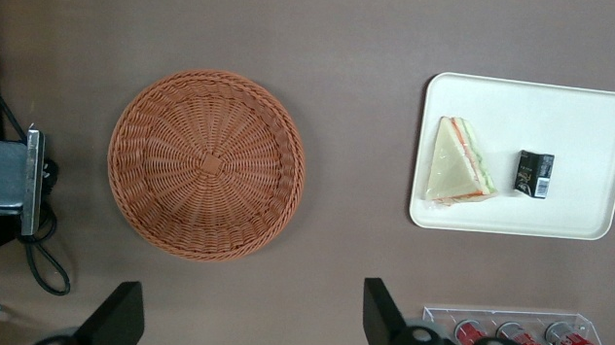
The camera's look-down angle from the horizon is 79°.
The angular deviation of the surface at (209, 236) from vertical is 42°.
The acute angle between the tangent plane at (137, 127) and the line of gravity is 52°.
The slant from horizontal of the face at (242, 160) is 1°.
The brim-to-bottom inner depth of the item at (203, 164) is 1.9 inches.
